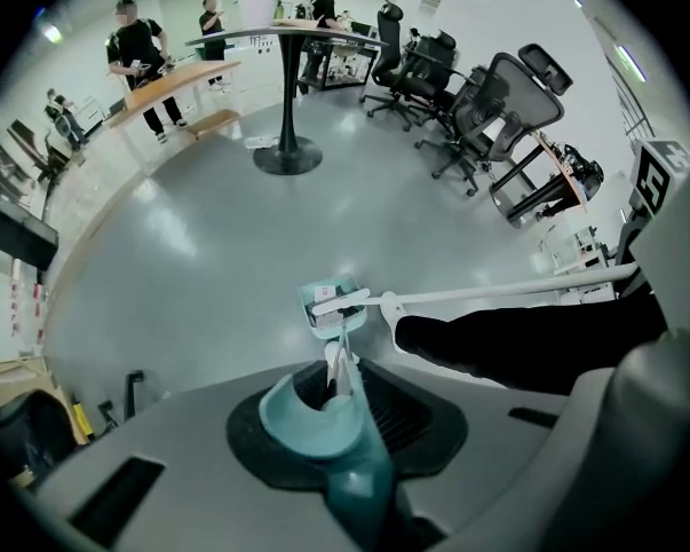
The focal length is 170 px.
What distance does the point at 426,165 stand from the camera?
1299mm

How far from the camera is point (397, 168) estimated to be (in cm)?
117.9

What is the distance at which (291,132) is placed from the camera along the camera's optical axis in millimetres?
840

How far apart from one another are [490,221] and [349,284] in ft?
4.894

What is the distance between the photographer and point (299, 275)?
0.773 meters

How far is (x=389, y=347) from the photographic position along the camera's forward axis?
2.453ft

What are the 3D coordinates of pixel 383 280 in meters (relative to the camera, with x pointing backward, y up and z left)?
(-0.849, -0.020, -0.194)

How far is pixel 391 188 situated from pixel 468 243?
0.679 metres

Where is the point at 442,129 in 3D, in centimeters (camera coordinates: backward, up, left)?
(-177.2, 200.6, -133.0)

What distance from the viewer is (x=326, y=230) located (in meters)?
0.875

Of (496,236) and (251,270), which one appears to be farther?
(496,236)

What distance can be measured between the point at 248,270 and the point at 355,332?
0.559 metres

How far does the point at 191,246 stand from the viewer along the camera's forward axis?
704mm

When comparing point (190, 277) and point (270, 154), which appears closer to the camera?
point (190, 277)

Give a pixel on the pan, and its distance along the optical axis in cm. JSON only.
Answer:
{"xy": [330, 293], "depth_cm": 77.3}

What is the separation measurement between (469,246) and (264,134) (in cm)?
175.8

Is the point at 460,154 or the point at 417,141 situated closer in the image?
the point at 460,154

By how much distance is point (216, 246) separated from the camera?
28.86 inches
